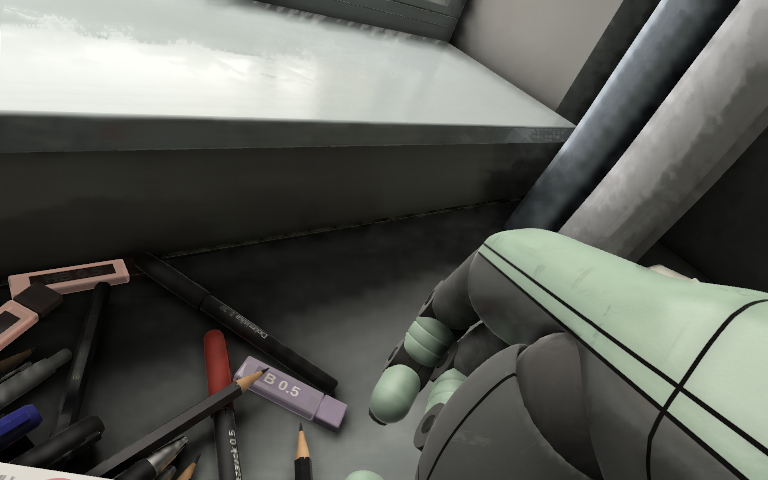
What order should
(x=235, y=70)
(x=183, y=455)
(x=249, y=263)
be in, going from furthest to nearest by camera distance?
(x=249, y=263) → (x=235, y=70) → (x=183, y=455)

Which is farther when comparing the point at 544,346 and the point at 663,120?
the point at 663,120

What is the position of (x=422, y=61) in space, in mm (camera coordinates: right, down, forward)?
(36, -168, 424)

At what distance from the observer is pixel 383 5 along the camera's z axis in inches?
17.90

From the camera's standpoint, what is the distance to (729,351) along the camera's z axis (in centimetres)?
6.3

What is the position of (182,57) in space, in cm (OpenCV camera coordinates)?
(-10.8, -9.8, 24.2)

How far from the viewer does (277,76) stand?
0.269 m

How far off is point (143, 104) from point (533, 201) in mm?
344

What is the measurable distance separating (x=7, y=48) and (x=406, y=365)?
0.214m

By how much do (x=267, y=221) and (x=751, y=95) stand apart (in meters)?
0.359

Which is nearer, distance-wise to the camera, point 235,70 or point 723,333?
point 723,333

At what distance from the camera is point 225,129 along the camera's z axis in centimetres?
21.1

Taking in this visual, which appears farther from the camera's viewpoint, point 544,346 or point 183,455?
point 183,455

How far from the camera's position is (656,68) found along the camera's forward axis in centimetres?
35.5

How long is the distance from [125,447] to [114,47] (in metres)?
0.186

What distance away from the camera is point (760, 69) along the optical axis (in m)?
0.314

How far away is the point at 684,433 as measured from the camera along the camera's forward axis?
0.200 ft

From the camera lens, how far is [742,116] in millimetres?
339

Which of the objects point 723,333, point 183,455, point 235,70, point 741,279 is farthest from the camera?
point 741,279

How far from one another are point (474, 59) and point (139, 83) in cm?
40.8

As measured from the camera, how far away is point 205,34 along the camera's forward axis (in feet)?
0.918

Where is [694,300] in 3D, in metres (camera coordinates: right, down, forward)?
(0.050, 0.010, 0.073)

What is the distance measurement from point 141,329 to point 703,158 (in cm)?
41.5
